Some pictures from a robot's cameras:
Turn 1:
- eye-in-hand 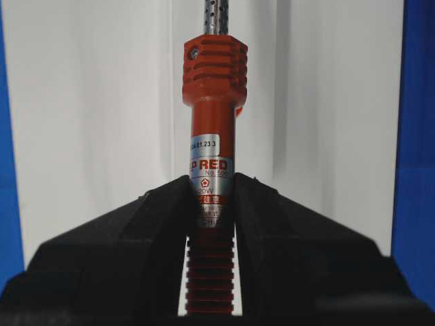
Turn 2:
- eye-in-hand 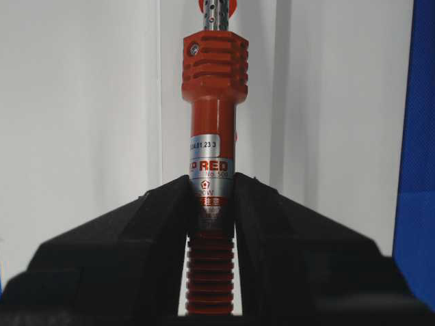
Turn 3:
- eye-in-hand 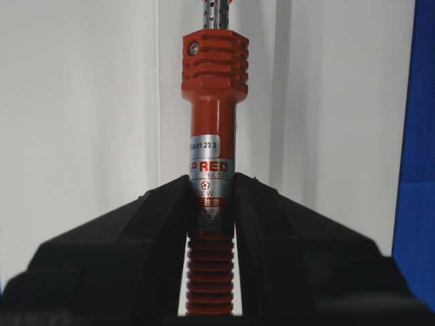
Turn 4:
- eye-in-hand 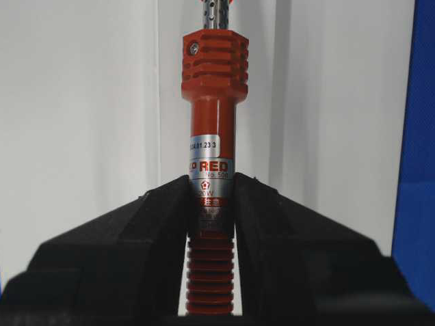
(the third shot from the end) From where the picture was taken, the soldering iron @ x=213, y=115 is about 15.5 cm away.
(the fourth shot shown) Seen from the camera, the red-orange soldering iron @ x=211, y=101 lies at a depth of 15.5 cm.
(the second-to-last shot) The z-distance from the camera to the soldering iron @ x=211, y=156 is 15.4 cm.
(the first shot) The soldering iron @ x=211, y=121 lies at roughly 15.5 cm from the camera.
